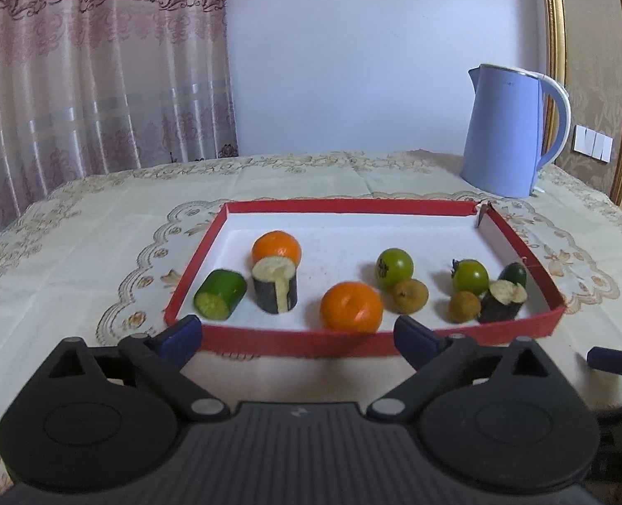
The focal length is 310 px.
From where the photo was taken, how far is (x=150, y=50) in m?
0.76

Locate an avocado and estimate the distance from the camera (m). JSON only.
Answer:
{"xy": [512, 273], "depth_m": 0.230}

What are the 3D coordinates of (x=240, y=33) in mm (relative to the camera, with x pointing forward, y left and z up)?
(1019, 285, 905)

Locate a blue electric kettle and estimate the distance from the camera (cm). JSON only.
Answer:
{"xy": [510, 132], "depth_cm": 41.8}

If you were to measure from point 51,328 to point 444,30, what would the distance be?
1.24 m

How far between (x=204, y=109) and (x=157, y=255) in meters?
1.03

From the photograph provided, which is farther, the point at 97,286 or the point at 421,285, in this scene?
the point at 97,286

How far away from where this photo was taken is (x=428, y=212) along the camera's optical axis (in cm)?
34.8

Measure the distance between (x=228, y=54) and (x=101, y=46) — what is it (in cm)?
59.4

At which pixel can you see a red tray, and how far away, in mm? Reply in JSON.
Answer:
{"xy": [307, 342], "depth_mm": 193}

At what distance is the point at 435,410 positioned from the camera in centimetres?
5.7

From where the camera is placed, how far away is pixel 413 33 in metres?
0.84

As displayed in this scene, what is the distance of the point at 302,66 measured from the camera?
1.04m

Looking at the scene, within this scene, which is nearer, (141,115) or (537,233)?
(537,233)

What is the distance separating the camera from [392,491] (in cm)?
3.9

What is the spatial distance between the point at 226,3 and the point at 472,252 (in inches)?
52.68

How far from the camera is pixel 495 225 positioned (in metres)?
0.32

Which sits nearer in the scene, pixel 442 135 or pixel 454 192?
pixel 454 192

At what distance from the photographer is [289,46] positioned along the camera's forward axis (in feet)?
3.29

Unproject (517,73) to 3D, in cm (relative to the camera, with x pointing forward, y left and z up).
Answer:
(36.3, -35.0, 29.3)
